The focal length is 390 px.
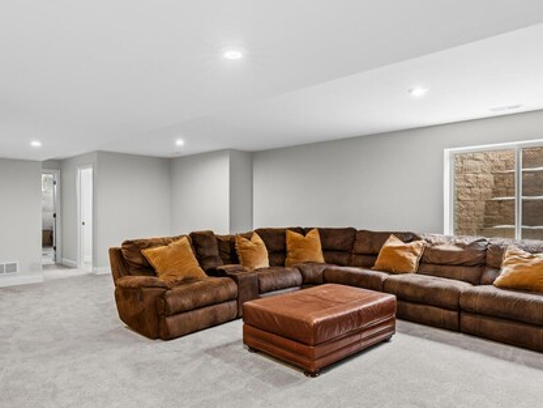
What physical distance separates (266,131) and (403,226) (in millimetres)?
2387

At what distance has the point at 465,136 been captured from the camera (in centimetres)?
522

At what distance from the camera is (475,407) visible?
2570 mm

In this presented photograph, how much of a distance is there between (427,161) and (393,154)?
50cm

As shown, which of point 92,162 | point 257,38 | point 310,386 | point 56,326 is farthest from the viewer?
point 92,162

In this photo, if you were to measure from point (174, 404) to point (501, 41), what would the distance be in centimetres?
318

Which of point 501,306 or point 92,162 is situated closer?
point 501,306

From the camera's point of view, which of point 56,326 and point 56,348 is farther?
point 56,326

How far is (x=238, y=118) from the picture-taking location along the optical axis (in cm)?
489

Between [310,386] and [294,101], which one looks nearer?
[310,386]

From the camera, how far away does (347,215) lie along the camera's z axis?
6349 mm

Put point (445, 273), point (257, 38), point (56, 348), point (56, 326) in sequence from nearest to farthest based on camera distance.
1. point (257, 38)
2. point (56, 348)
3. point (56, 326)
4. point (445, 273)

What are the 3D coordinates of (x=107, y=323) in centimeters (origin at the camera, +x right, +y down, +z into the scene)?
(-179, 130, 413)

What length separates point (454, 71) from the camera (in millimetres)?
3279

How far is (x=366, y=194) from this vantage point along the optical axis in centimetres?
612

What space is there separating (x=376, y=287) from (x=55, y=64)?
3932 mm

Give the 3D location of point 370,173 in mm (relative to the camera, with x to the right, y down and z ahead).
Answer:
(1468, -459, 6068)

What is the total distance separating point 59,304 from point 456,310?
471 cm

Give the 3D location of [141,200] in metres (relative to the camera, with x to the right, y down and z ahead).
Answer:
(-2.64, -0.06, 7.75)

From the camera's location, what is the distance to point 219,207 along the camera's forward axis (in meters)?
7.40

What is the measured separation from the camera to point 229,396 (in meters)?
2.59

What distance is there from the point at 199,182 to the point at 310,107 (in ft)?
12.7

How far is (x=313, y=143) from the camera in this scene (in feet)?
22.2
